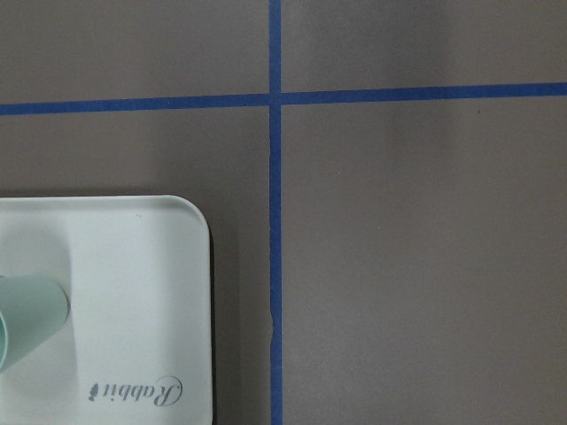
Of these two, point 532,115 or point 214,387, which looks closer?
point 532,115

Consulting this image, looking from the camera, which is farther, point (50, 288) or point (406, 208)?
point (50, 288)

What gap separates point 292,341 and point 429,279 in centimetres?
12.7

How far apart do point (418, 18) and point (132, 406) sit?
1.366ft

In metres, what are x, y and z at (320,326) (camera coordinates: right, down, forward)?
(0.031, 0.099, 0.351)

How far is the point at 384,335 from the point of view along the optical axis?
34.5cm

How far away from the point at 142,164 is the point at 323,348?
0.226 m

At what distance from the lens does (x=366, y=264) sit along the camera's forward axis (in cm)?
34.4

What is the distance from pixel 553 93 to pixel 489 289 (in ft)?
0.543

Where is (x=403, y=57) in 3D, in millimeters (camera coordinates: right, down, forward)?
(98, -126, 335)

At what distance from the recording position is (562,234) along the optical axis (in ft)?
1.075

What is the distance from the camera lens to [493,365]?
13.28 inches

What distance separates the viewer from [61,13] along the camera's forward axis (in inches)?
14.31

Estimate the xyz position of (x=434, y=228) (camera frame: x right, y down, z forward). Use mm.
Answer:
(125, 15, 338)

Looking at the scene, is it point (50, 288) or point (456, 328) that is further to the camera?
point (50, 288)

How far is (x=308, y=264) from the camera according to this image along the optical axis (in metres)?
0.350

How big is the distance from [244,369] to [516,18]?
14.52 inches

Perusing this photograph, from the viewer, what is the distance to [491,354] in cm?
33.7

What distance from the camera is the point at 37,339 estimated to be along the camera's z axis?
331 mm

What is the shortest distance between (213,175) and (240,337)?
143mm

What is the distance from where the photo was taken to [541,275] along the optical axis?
33.1 centimetres
